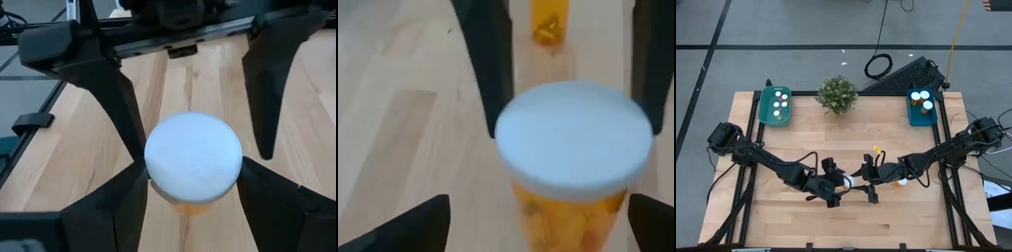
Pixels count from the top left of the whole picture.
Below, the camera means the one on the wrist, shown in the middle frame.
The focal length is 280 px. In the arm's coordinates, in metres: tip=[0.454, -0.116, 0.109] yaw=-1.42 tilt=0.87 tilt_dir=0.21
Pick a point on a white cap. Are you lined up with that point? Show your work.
White cap: pixel (573, 138)
Spot straight below the gripper: (541, 207)
Gap right in the picture ≈ 0.009 m
Gap up in the picture ≈ 0.006 m
Picture right, in the arm's axes = (cos(yaw), sin(yaw)) = (cos(-1.42), sin(-1.42)) = (0.150, -0.989)
Picture up, in the arm's axes = (-sin(yaw), cos(yaw)) = (0.989, 0.150)
Move = gap right × picture right + gap up × picture up = 0.009 × (0.150, -0.989) + 0.006 × (0.989, 0.150) = (0.007, -0.008) m
Target = tip + move = (0.454, -0.116) + (0.007, -0.008) = (0.461, -0.124) m
Length of the move = √(0.007² + (-0.008)²) = 0.011 m
Lined up (within 0.02 m)? 0.011 < 0.02, so yes
